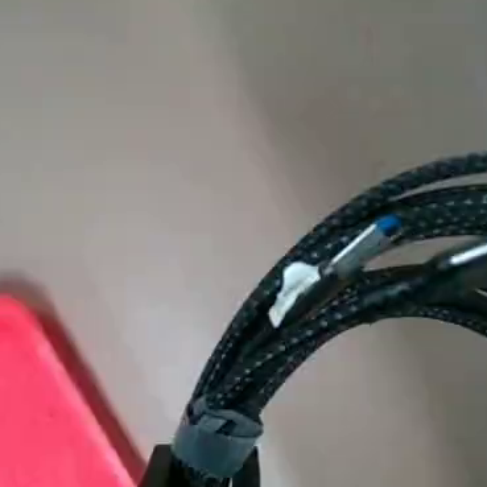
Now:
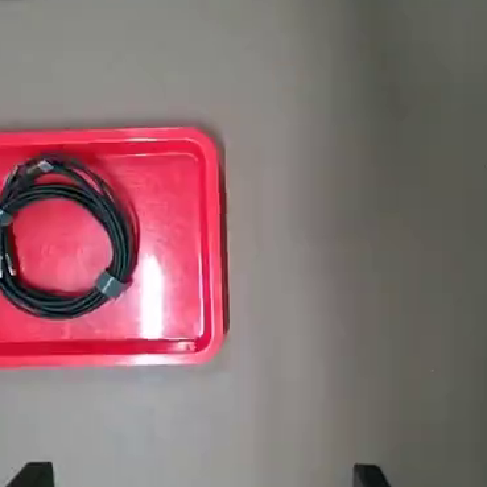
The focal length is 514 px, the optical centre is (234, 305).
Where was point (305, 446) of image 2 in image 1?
out of view
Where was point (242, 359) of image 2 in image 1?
out of view
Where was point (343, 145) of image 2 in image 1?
[188, 213]
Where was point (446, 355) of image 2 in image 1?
[439, 405]
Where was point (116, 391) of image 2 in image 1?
out of view
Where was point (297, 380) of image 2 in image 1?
out of view
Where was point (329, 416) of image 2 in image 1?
out of view
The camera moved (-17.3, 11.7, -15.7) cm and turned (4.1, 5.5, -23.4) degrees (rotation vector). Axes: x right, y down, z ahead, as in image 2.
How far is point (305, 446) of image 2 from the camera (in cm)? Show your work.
In image 1: out of view, so can't triangulate
Depth by eye ≈ 63.9 cm
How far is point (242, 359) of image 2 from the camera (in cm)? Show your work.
In image 1: out of view, so can't triangulate
Depth by eye ≈ 62.2 cm
